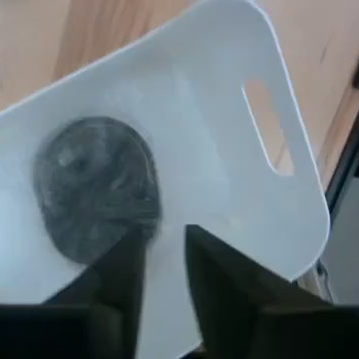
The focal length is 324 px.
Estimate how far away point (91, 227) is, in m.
0.218
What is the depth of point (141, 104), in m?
0.210
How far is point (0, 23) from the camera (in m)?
0.178
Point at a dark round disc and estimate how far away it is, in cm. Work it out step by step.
Position in the image: (97, 189)
Edges: (39, 206), (154, 170)
Span in the image = sqrt((154 - 39)^2 + (206 - 170)^2) = 121 px
Physical span ≈ 8.0 cm
Distance from the camera = focal length * physical span / span in the image = 324 * 8.0 / 121 = 21.4 cm
